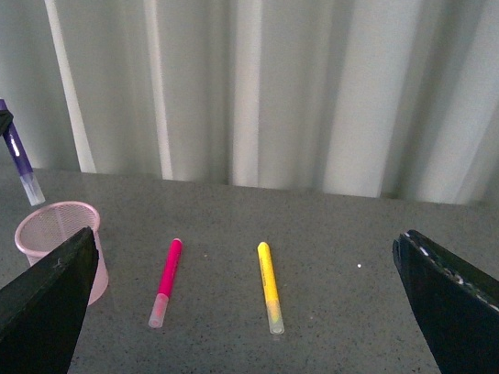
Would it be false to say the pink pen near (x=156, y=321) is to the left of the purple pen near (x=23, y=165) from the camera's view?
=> yes
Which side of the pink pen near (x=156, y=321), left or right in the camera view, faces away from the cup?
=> right
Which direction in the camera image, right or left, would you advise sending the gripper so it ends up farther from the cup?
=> right
